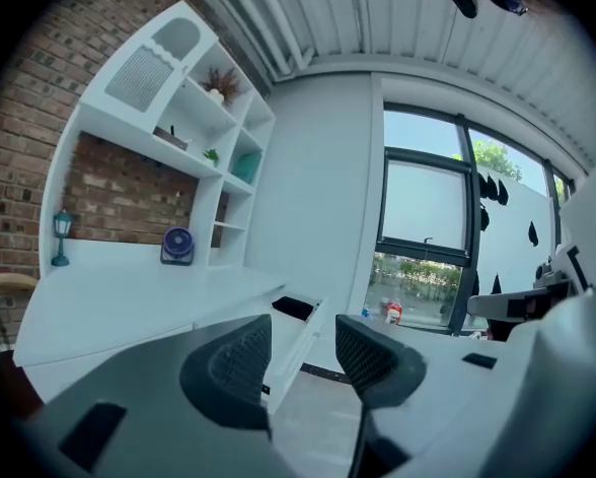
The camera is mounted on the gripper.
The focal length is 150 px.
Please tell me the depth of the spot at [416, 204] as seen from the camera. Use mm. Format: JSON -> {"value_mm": 1113}
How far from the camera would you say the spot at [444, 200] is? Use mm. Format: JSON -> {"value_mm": 1033}
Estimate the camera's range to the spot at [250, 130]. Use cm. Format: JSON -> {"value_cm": 105.1}
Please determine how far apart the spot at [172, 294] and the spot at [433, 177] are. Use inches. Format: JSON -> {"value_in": 76.0}
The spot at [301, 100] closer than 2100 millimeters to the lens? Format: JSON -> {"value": true}
